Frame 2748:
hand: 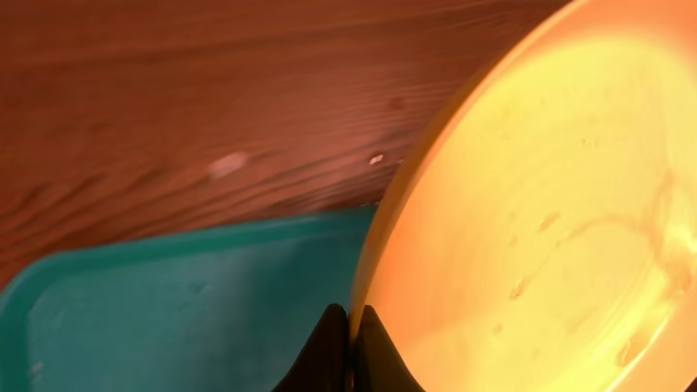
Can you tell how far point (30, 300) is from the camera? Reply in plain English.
That's 9.4 inches.
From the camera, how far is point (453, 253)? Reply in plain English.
Roughly 4.2 inches from the viewpoint.
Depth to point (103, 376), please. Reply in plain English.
9.5 inches or so.
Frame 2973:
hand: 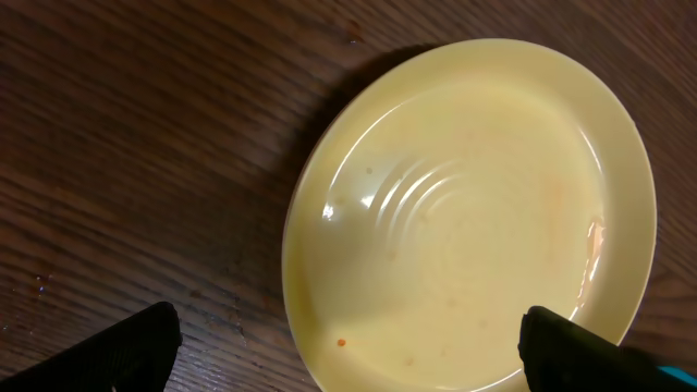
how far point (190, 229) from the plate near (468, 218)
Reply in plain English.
Estimated: 5.1 inches.
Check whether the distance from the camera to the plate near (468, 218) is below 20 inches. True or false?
True.
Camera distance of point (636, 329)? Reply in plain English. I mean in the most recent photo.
Estimated at 8.9 inches.
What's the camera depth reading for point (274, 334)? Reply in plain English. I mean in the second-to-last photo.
Somewhere near 10.2 inches.
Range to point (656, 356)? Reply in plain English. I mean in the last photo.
Maybe 9.2 inches.
